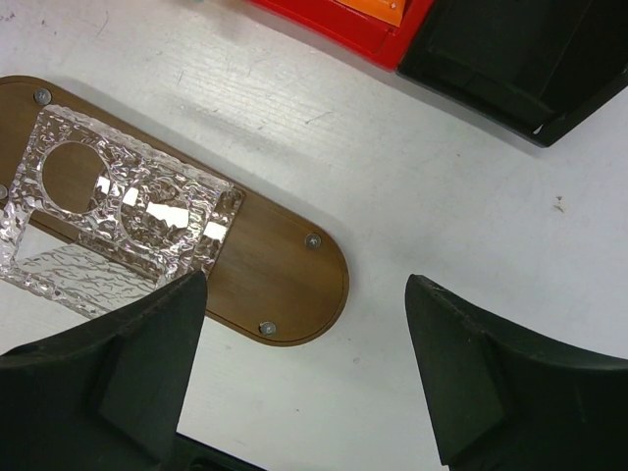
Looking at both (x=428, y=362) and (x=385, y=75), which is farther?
(x=385, y=75)

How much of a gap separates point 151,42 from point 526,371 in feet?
1.053

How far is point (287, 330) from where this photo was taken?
296mm

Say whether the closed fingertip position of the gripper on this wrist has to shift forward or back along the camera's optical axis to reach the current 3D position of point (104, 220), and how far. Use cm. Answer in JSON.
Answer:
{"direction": "forward", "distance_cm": 5.4}

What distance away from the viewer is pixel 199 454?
344 mm

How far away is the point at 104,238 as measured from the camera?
206mm

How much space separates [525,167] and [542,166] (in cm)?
1.3

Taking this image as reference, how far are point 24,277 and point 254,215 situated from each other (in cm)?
14.2

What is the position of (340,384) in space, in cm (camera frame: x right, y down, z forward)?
(2.5, 12.9, 33.1)

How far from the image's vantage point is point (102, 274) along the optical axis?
24.8 centimetres

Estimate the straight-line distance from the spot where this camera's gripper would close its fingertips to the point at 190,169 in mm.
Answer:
100

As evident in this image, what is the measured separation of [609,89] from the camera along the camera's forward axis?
223mm

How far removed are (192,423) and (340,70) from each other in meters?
0.321

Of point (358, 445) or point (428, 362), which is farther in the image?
point (358, 445)

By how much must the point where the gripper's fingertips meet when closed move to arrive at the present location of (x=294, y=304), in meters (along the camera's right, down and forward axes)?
(-0.010, 0.035, 0.143)

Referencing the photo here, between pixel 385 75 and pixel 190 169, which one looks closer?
pixel 190 169

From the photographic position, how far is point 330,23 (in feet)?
0.829

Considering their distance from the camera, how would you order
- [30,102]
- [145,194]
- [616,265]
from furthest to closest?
[616,265]
[30,102]
[145,194]

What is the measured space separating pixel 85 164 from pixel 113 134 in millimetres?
21

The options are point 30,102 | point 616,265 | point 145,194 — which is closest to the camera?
point 145,194

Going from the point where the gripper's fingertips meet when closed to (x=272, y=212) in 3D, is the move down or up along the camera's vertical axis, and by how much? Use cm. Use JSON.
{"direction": "up", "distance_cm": 3.5}

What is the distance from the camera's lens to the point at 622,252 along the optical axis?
0.308 meters

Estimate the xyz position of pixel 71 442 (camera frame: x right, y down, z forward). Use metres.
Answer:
(-0.042, 0.037, 0.067)

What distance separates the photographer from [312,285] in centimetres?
29.0

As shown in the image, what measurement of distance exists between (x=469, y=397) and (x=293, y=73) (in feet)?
0.859

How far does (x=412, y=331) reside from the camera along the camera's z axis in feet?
0.459

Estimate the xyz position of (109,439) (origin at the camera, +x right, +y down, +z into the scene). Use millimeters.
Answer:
(-41, 42, 78)
